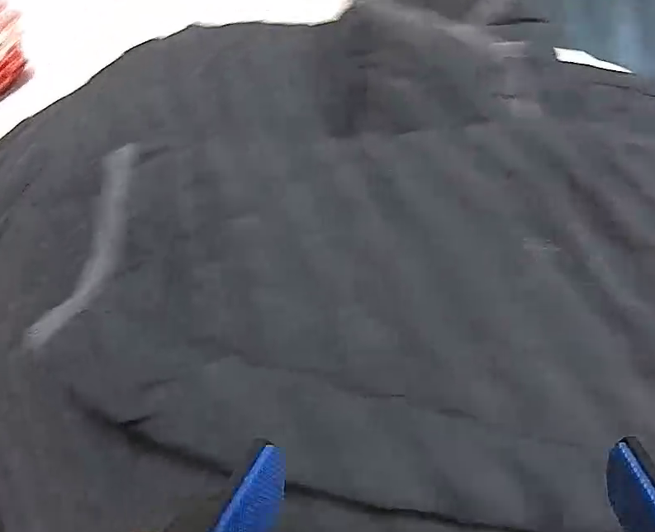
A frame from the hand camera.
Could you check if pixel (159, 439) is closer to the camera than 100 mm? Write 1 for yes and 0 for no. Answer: 0
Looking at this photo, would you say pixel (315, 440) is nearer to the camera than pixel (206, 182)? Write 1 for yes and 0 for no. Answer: 1
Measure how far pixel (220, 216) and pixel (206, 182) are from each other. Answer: 26 mm.
